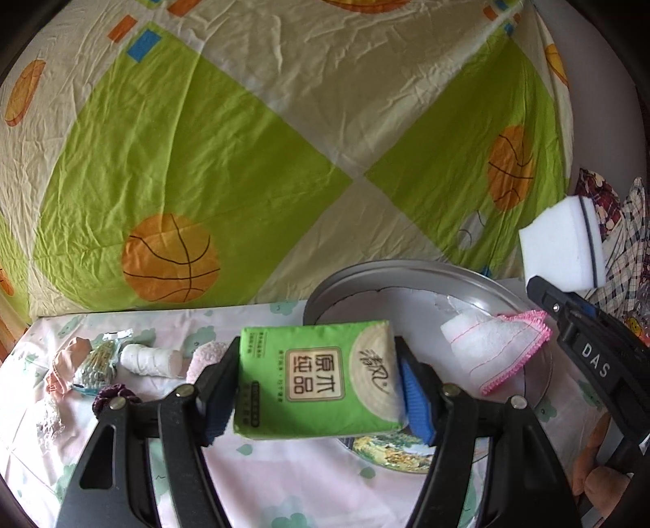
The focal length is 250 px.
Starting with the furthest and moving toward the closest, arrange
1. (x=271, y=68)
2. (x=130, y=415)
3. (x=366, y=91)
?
(x=366, y=91) → (x=271, y=68) → (x=130, y=415)

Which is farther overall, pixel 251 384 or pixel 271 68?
pixel 271 68

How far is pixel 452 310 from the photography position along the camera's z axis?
320 millimetres

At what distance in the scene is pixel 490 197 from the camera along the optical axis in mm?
326

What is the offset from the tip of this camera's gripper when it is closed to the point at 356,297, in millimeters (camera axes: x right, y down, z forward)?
(53, -7, 204)

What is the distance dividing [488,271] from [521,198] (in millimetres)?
161

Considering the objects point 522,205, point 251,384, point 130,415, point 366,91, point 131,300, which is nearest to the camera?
point 130,415

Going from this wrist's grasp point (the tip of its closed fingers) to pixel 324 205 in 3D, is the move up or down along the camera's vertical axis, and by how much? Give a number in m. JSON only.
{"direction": "up", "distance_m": 0.123}

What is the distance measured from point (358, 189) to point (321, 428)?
0.276m

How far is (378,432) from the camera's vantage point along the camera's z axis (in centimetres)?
7.9

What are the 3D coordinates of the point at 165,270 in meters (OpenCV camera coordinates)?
(-0.203, -0.009, 0.288)

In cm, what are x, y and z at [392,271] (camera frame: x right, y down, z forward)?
(10.7, -0.9, 34.3)

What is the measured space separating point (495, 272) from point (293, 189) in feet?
1.366

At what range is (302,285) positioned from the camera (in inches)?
14.39

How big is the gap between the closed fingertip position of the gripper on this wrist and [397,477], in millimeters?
137

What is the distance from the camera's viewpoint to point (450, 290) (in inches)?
13.08

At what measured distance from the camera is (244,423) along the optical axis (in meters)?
0.081

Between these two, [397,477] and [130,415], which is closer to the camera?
[130,415]

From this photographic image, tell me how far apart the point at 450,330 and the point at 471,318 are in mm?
29

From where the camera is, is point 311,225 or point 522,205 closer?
point 311,225

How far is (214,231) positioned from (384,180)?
0.727 ft

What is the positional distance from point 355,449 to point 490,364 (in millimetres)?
153

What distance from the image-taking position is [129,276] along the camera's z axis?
27.5 cm

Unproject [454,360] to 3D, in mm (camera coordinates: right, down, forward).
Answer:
(156, 94, 239)

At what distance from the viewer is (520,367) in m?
0.164

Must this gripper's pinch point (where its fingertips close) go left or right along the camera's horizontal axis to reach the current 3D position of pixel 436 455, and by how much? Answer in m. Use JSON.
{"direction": "right", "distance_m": 0.033}

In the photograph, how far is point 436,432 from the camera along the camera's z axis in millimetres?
60
